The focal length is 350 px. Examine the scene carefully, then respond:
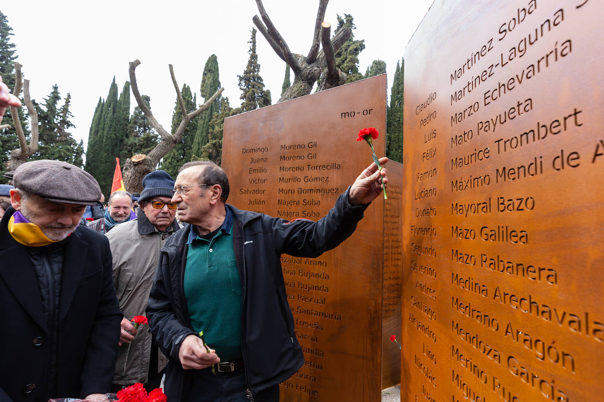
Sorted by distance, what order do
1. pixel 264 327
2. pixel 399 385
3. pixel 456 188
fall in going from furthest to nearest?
1. pixel 399 385
2. pixel 264 327
3. pixel 456 188

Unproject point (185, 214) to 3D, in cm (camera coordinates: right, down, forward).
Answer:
(-72, 8, 216)

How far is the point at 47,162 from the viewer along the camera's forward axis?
1.80m

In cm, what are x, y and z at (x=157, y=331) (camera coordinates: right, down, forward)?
(-86, 77, 207)

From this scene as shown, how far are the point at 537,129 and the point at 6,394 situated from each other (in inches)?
91.0

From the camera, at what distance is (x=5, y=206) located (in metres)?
2.67

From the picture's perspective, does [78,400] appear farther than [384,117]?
No

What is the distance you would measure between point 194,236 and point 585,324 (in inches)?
76.5

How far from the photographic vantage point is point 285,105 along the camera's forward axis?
301cm

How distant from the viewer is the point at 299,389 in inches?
107

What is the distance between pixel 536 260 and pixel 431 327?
0.79 metres

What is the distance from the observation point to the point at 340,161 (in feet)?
8.51

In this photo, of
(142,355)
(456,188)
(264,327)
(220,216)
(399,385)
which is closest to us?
(456,188)

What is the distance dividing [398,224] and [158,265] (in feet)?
10.2

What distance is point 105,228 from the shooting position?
4641 mm

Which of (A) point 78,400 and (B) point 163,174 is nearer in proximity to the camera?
(A) point 78,400

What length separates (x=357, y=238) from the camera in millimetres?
2463

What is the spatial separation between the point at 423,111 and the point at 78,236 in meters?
2.05

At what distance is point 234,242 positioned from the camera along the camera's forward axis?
6.80 ft

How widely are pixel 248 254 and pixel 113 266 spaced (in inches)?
55.7

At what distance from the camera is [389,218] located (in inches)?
158

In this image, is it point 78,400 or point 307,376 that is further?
point 307,376

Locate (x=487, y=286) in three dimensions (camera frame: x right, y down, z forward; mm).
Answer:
(646, 300, 1217)
